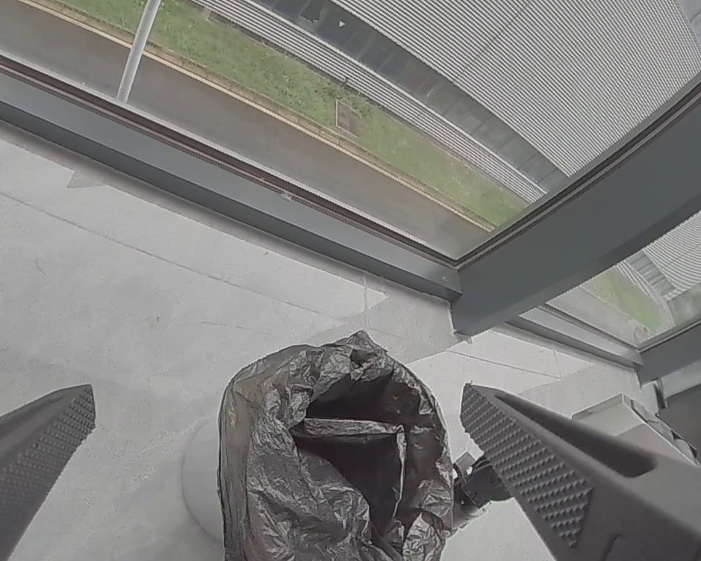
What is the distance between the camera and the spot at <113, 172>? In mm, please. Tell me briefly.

The distance from the camera to the spot at <113, 172> is 528mm.

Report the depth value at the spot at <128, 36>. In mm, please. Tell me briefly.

From the viewpoint of this photo, the spot at <128, 36> is 428mm away.

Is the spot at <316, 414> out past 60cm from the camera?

No

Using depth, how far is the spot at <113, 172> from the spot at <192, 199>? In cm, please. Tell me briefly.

The actual distance between the spot at <113, 172> and the spot at <192, 199> is close to 14.0cm.

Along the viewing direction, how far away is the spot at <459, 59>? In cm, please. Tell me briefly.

The spot at <459, 59> is at a depth of 52.0cm.

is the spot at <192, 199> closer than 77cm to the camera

Yes

